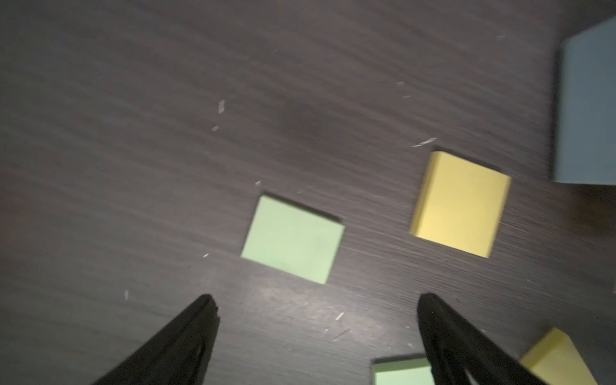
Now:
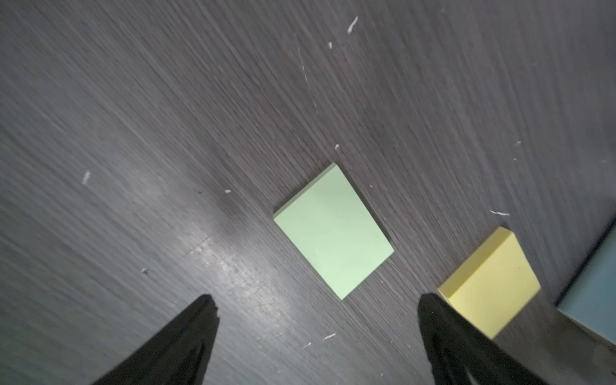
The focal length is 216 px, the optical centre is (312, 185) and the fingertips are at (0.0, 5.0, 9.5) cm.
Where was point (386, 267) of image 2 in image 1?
[350, 240]
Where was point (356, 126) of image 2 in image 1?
[263, 161]
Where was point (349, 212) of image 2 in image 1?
[288, 220]
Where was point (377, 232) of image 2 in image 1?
[320, 220]
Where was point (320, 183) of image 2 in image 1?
[260, 212]
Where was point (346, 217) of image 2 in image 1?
[290, 224]
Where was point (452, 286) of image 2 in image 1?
[416, 223]
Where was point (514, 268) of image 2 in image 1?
[468, 177]
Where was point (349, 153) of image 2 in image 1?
[269, 181]
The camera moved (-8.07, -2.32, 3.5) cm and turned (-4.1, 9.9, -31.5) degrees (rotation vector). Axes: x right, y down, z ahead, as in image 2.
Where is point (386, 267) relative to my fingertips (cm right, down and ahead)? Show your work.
Match in image 1: (350, 240)
Lens distortion: small
Without the rotation = (350, 240) rotated by (4.1, -9.9, 31.5) degrees = (284, 226)
Disparity in x = 284 - 386 = -102 px
Pixels from centre = 284 - 312 = -28 px
Depth = (focal length * move right - pixels from centre * move ahead) / disparity = (216 * (-8.07) - (-28) * 3.5) / (-102) = (-1743.12 - (-98)) / (-102) = -1645.12 / (-102) = 16.1 cm
Right of the camera: about 5.6 cm
Down from the camera: about 5.7 cm
From the fingertips = (right, down, depth) - fingertips = (5.6, 5.7, 16.1) - (0.0, 5.0, 9.5) = (5.6, 0.7, 6.6) cm
Between the fingers? no
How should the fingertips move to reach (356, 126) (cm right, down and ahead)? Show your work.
Match in image 1: (263, 161)
Lens distortion: small
Without the rotation = (263, 161) rotated by (4.1, -9.9, 31.5) degrees = (249, 110)
Disparity in x = 249 - 356 = -107 px
Pixels from centre = 249 - 312 = -63 px
Depth = (focal length * move right - pixels from centre * move ahead) / disparity = (216 * (-8.07) - (-63) * 3.5) / (-107) = (-1743.12 - (-220.5)) / (-107) = -1522.62 / (-107) = 14.2 cm
Right of the camera: about 2.9 cm
Down from the camera: about -3.7 cm
From the fingertips = (right, down, depth) - fingertips = (2.9, -3.7, 14.2) - (0.0, 5.0, 9.5) = (2.9, -8.7, 4.7) cm
Between the fingers? no
